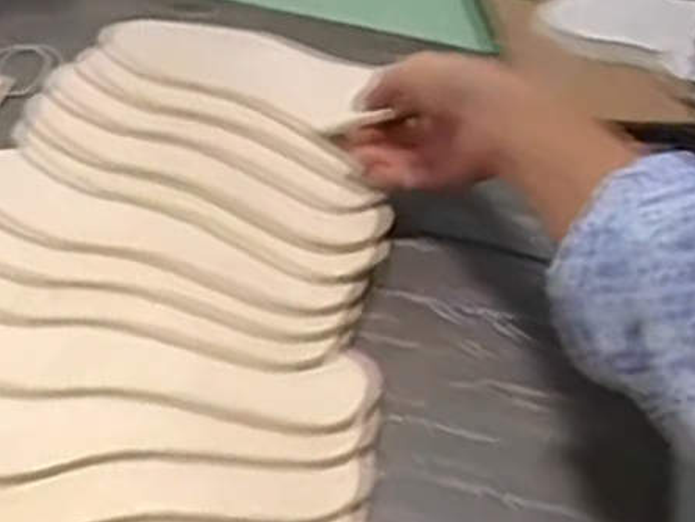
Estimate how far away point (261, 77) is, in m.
0.662
